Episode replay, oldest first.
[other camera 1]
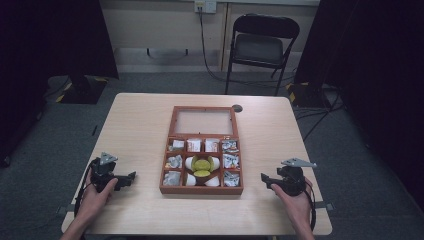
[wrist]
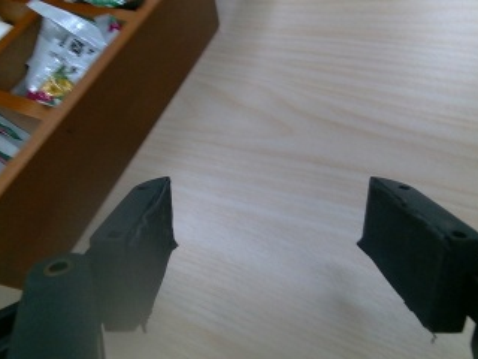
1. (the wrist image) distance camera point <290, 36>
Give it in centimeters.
~21 centimeters
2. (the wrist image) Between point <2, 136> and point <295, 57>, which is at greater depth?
Point <295, 57>
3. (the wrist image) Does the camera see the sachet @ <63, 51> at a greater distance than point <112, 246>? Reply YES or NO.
YES
